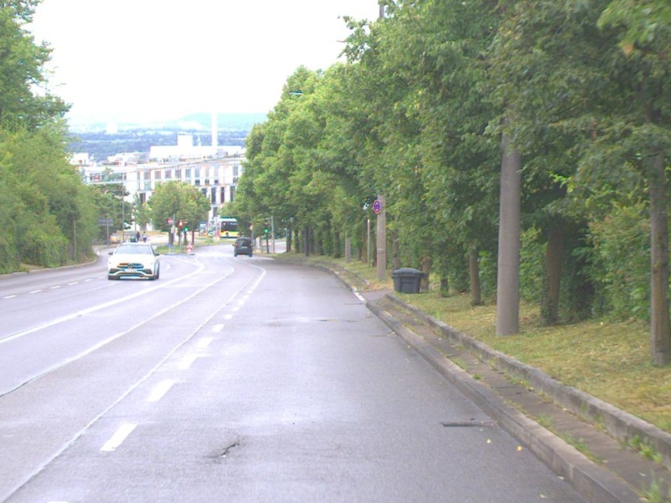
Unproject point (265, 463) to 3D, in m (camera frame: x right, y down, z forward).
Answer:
(-0.50, 1.51, 16.25)

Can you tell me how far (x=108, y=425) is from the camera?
1916cm

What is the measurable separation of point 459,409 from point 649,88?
3637mm

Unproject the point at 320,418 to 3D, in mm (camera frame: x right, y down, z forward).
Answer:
(-127, 1472, 20166)

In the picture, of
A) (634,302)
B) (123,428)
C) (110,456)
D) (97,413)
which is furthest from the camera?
(634,302)

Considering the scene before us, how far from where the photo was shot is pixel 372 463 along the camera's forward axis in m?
16.2

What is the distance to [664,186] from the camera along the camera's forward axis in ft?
71.7

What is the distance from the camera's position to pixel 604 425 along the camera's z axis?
17.4 meters

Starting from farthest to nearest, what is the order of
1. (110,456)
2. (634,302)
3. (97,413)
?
(634,302) > (97,413) > (110,456)

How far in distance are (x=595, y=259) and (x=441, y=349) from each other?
8.85ft

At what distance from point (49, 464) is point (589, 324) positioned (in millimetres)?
14213

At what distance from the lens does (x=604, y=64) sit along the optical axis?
21.1m

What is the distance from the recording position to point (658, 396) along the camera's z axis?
711 inches

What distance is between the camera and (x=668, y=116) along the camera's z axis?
68.5ft

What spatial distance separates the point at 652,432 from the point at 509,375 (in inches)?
345

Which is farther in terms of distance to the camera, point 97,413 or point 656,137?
point 97,413

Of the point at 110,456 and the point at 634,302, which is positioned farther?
the point at 634,302

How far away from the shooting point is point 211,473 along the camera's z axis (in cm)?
1555

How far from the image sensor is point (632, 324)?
88.6 feet

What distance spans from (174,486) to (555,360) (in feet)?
33.0

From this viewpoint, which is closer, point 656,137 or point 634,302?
point 656,137

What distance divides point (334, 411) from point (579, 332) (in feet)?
23.9

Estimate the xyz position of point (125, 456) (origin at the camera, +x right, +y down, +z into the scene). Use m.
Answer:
(-1.53, 1.48, 16.53)
